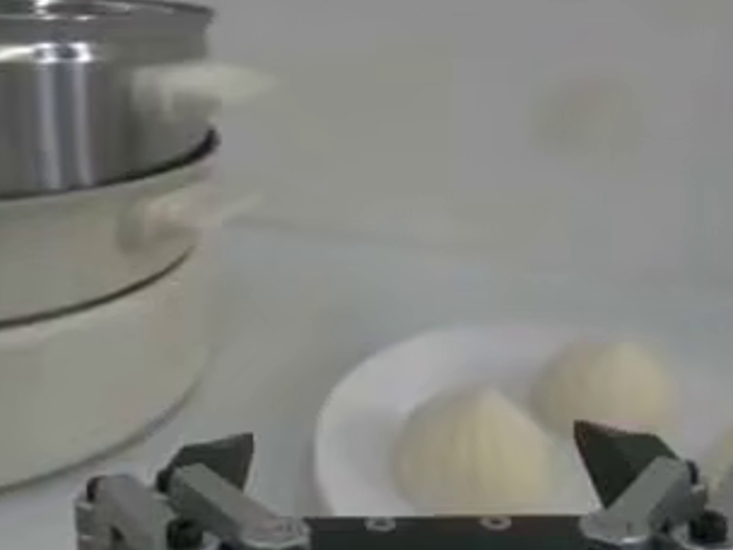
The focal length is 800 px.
What's the depth of the spot at pixel <681, 61> in this frame?
Answer: ~26.3 inches
Between the spot at pixel <148, 348> and the spot at pixel <68, 170>, which is nearer the lens?
Answer: the spot at pixel <68, 170>
dist the spot at pixel <681, 61> to the spot at pixel <148, 348>?
Answer: ~19.9 inches
Any idea how far the spot at pixel <102, 420> is from the spot at pixel <68, 170>?
Answer: ~5.1 inches
Which is more close to camera, the spot at pixel <61, 201> or the spot at pixel <485, 539>?
Answer: the spot at pixel <485, 539>
How distant is the spot at pixel <114, 138> from the spot at pixel <485, 539>?
Answer: ~10.4 inches
Could you estimate how far the spot at pixel <102, 420> is from the camera?
Answer: ~15.7 inches
How far from the camera would you say the spot at pixel <114, 138> is?
Answer: ~14.1 inches
